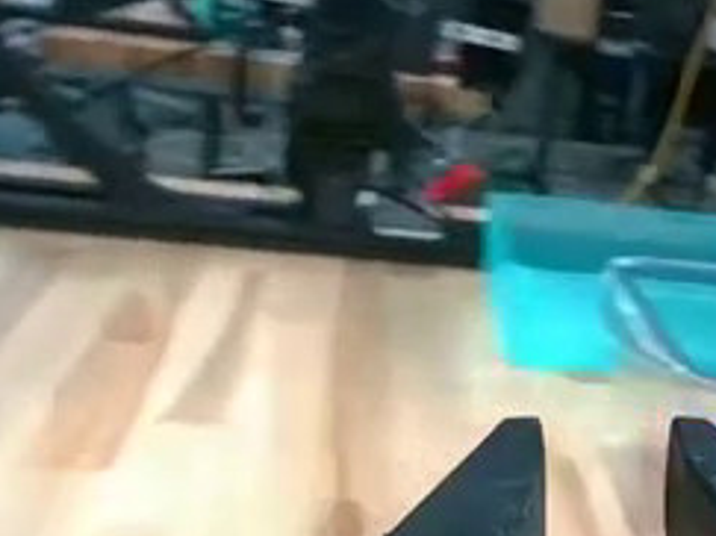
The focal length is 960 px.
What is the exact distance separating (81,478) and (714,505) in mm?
392

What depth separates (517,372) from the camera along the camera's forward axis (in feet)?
1.89

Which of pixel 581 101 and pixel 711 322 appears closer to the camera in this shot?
pixel 711 322

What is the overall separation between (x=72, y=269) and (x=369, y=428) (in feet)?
0.91

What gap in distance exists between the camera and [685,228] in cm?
73.7

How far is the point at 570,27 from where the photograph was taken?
162.23 inches

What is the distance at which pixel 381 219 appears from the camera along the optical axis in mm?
770

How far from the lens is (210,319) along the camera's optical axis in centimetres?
62.1

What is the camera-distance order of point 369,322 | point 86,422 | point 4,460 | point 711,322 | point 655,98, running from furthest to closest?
point 655,98 → point 369,322 → point 711,322 → point 86,422 → point 4,460

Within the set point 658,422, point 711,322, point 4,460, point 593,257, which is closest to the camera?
point 4,460

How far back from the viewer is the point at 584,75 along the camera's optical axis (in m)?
4.69

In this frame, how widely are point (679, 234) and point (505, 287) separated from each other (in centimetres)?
20.0

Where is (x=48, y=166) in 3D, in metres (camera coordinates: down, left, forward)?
(-0.083, 0.250, 0.855)

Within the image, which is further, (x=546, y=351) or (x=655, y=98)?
(x=655, y=98)

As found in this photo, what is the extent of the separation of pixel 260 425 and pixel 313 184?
0.29m

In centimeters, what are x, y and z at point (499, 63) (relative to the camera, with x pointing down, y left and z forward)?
(-12.6, -8.9, 59.2)

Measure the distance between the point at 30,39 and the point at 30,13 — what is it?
122mm

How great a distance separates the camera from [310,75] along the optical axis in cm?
71.4

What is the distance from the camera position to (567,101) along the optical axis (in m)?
4.73

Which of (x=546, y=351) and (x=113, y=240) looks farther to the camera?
(x=113, y=240)

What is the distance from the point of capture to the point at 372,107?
0.72 m

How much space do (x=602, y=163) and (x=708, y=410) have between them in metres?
4.36

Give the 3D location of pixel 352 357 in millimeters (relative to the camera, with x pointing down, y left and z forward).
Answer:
(54, 1, 582)
